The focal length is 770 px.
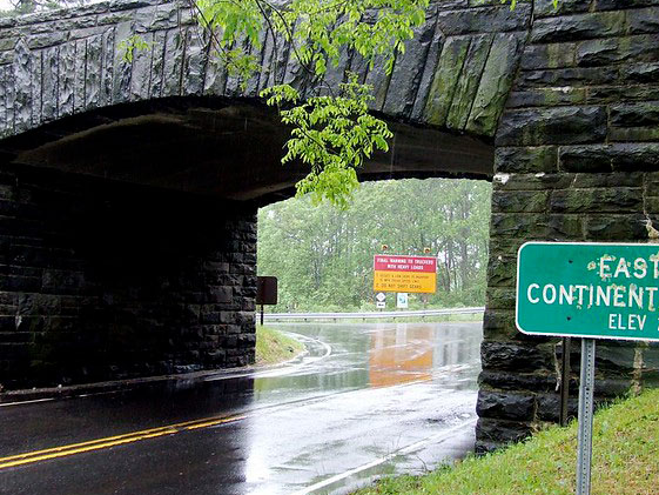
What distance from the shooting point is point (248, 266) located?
18.2 m

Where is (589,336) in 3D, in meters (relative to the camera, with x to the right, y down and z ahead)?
(1.42, 0.49, 4.13)

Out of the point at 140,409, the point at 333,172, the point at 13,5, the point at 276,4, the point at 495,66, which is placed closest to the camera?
the point at 333,172

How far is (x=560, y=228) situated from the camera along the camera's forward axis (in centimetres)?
755

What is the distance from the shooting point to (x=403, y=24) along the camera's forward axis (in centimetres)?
679

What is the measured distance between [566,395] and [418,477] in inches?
63.9

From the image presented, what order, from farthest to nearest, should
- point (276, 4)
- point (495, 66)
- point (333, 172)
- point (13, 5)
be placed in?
point (13, 5), point (276, 4), point (495, 66), point (333, 172)

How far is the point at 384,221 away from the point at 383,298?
13276 mm

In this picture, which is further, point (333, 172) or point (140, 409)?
point (140, 409)

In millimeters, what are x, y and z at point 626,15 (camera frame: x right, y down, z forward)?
(2924, -2278, 7476)

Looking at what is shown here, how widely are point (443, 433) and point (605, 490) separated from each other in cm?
543

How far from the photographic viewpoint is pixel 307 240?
60.3m

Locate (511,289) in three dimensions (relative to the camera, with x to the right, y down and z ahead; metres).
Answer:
(1.84, 0.43, 7.71)

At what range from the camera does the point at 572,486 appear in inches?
197

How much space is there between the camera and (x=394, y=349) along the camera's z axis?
81.8 feet

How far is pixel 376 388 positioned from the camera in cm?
1489

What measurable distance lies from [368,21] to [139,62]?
369cm

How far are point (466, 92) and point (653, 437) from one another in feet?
13.9

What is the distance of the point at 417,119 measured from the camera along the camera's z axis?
8657mm

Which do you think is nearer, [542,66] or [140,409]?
[542,66]

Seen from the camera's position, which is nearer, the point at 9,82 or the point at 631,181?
the point at 631,181

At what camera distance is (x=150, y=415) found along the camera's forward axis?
11051 millimetres

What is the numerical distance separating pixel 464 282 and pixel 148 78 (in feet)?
169
